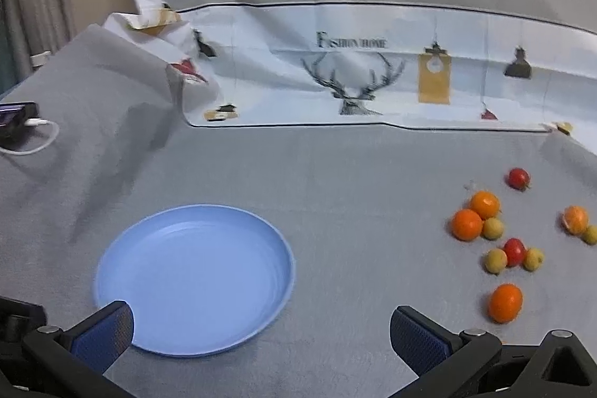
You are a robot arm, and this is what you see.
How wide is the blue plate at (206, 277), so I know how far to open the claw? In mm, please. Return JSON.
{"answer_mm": 199}
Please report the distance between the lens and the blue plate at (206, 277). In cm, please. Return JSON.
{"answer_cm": 39.6}
